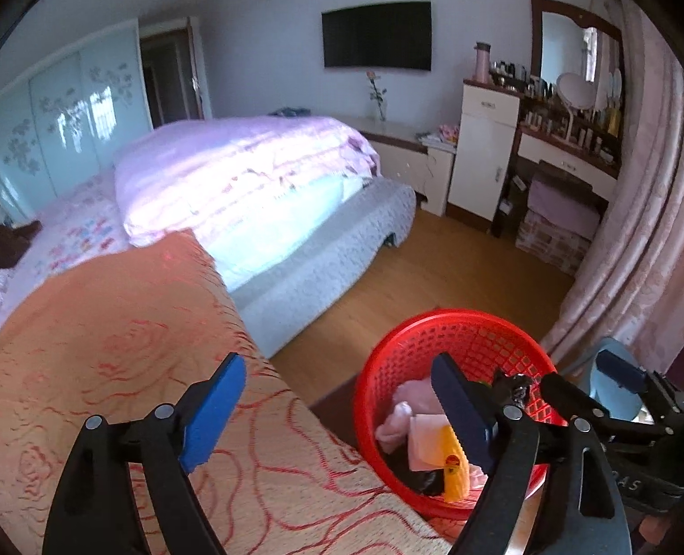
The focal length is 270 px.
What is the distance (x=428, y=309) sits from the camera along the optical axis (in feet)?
3.232

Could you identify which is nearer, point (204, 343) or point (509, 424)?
point (509, 424)

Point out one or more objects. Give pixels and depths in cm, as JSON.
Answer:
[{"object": "orange bedspread", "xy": [115, 346], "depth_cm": 17.7}]

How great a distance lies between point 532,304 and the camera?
968 mm

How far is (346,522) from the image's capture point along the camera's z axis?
0.100 meters

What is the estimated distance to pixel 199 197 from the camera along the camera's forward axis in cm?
57.4

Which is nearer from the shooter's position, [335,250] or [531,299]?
[335,250]

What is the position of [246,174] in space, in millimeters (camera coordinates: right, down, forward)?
(-245, -270, 650)

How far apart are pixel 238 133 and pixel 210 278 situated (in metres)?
0.762

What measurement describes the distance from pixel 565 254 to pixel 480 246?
491mm

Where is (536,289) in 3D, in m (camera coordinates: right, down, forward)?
(0.895, 0.049, 1.032)

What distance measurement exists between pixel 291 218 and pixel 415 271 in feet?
1.962

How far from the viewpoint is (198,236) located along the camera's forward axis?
1.945 feet

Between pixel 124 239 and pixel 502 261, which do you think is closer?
pixel 124 239

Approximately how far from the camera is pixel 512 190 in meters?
1.262

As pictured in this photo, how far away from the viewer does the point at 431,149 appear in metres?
1.277

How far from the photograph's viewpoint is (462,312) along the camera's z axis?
26.6cm

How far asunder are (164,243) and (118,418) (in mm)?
229
